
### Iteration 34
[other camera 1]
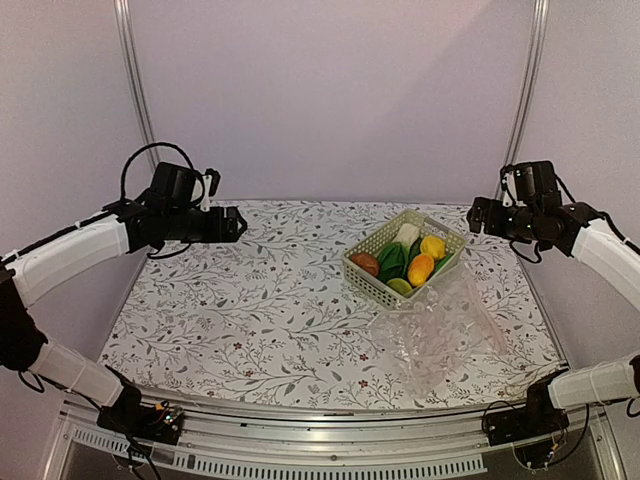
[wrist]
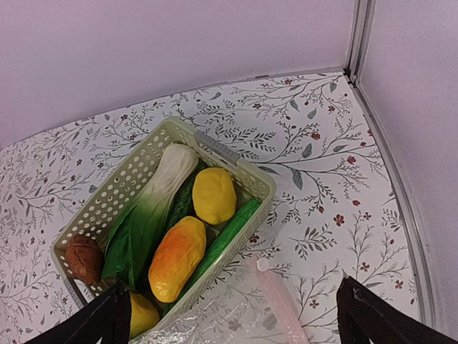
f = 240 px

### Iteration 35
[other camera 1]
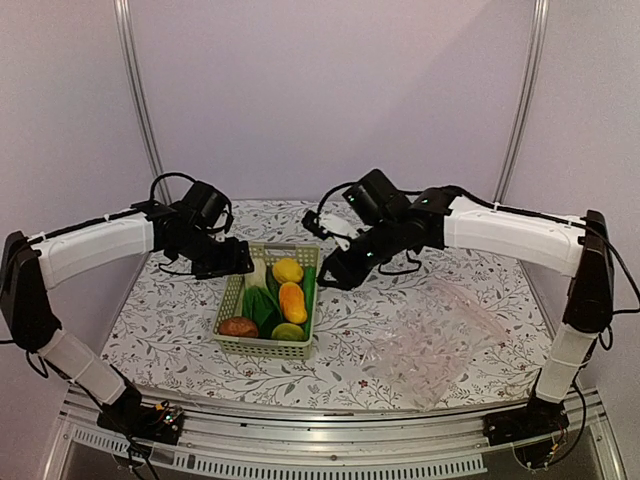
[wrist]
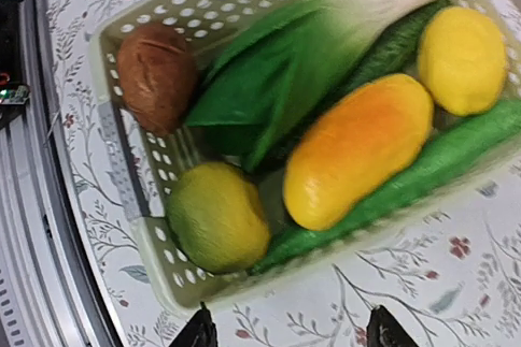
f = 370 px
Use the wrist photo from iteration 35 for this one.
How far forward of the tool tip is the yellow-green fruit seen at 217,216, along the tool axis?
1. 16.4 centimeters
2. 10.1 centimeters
2
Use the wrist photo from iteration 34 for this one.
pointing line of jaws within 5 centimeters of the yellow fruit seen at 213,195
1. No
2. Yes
1
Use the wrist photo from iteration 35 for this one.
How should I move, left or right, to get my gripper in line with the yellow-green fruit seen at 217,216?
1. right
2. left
2
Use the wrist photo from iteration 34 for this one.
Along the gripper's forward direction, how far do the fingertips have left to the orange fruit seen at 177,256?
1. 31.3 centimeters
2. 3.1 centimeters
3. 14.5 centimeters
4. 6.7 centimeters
3
